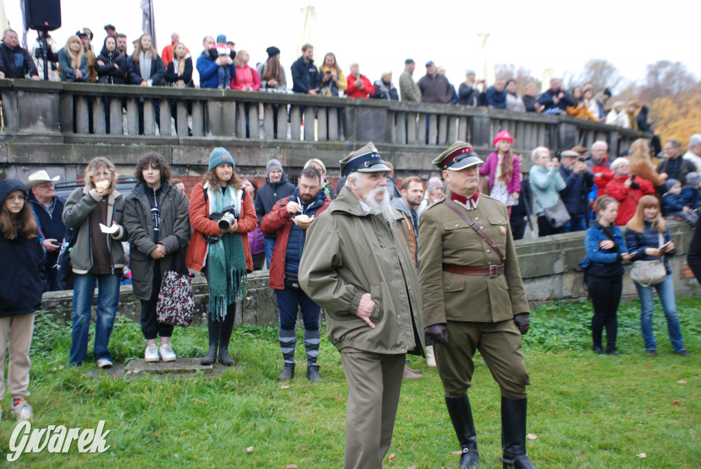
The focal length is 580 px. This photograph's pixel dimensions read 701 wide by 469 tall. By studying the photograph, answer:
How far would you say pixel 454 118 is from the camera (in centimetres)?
1290

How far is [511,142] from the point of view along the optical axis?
8.90 metres

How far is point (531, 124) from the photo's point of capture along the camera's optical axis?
14.0m

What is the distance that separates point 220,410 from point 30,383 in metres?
1.92

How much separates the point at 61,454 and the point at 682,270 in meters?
9.68

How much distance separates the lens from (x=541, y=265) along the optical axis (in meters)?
8.77

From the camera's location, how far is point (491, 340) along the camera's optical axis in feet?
13.5

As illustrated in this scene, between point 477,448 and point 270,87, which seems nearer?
point 477,448

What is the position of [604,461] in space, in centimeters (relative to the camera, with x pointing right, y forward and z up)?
(181, 417, -162)

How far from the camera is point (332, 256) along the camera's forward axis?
11.5 ft

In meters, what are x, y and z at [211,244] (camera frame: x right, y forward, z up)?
(-1.43, 6.04, -0.10)

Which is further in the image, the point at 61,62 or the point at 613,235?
the point at 61,62

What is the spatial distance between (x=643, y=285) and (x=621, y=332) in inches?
41.2

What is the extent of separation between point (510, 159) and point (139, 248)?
5739mm

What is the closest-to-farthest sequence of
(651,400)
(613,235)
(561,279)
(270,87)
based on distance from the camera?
(651,400), (613,235), (561,279), (270,87)

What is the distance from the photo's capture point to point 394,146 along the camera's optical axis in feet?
39.3

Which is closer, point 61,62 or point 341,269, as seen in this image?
point 341,269

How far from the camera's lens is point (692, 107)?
31172 millimetres

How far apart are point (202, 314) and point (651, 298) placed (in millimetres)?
5569

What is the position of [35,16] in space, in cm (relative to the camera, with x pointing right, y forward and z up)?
(-523, 970, 362)

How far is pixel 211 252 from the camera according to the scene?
604 cm

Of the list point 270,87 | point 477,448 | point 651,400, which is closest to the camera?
point 477,448

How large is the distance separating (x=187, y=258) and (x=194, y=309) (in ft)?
4.64
